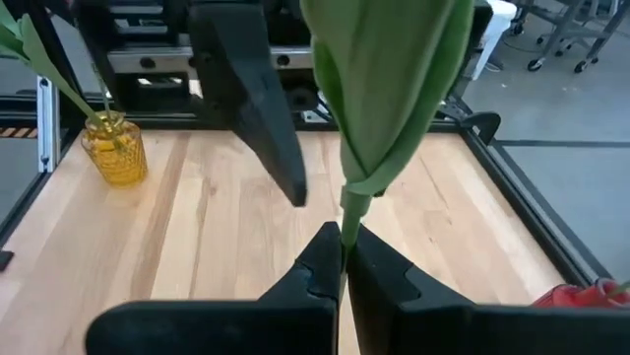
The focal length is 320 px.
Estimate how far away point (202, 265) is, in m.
0.395
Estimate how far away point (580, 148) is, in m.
2.279
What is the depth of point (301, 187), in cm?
10.4
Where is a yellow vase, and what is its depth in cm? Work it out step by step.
Pixel: (112, 138)
Edges: (101, 124), (141, 182)
Size in the image = √((141 − 101)² + (182 − 124)²) = 70 px
True size ≈ 9.9 cm
Depth = focal length × true size ÷ size in the image = 320 × 9.9 ÷ 70 = 45.3 cm
